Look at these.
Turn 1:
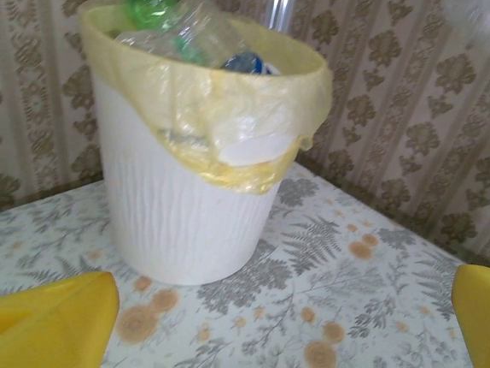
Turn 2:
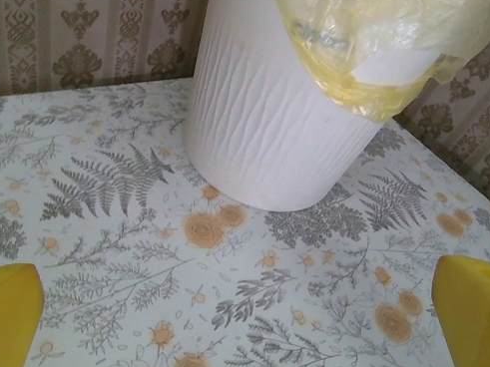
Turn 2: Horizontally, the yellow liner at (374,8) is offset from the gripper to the right.
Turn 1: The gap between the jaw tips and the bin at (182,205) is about 278 mm.
